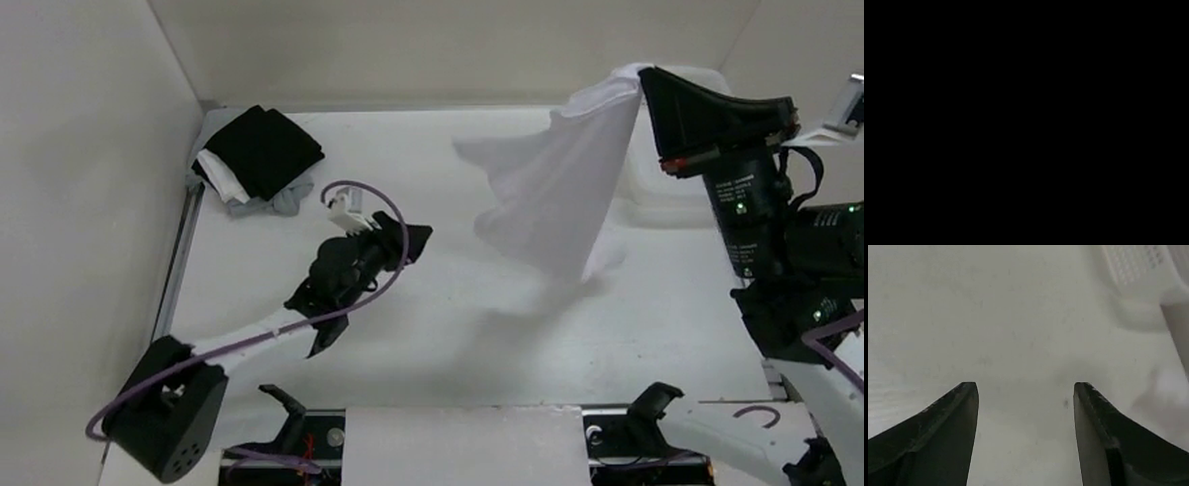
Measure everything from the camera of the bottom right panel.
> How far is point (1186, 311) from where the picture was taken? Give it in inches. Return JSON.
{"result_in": 30.1}
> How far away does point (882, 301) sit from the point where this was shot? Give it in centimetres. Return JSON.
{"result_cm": 31.3}
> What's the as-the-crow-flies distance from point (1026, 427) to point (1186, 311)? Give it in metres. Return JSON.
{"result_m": 0.519}
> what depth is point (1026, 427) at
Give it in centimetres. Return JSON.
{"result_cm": 38.5}
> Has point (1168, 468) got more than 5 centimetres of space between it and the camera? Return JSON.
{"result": true}
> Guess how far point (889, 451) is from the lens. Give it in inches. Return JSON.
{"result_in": 3.3}
